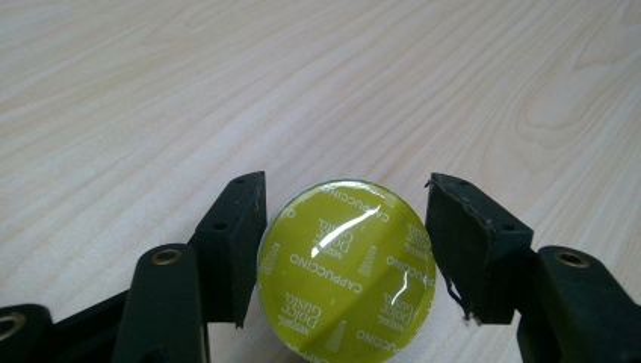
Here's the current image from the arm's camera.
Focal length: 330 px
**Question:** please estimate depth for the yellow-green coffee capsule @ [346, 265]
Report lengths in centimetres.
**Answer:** approximately 7.8 centimetres

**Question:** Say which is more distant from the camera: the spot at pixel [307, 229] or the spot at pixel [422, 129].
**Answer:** the spot at pixel [422, 129]

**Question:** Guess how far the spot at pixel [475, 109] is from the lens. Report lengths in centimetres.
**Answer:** approximately 18.2 centimetres

